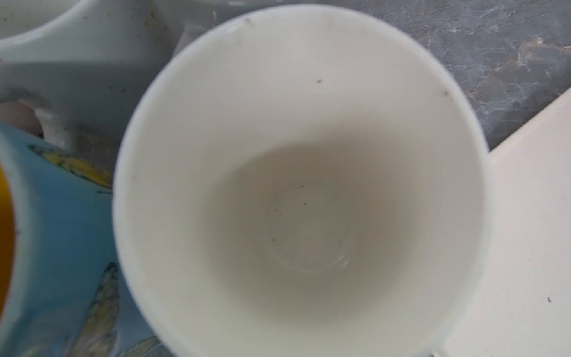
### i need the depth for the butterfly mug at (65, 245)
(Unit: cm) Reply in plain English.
Maybe 6.9 centimeters.

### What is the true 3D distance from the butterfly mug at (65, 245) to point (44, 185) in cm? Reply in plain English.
That's roughly 1.4 centimeters.

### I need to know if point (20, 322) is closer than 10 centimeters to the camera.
Yep.

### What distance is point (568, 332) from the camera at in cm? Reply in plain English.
The depth is 14.3 centimeters.

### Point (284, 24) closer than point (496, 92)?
Yep.

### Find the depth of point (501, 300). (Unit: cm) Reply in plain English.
Depth: 15.0 centimeters.

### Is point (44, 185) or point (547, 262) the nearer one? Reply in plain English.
Point (44, 185) is closer.

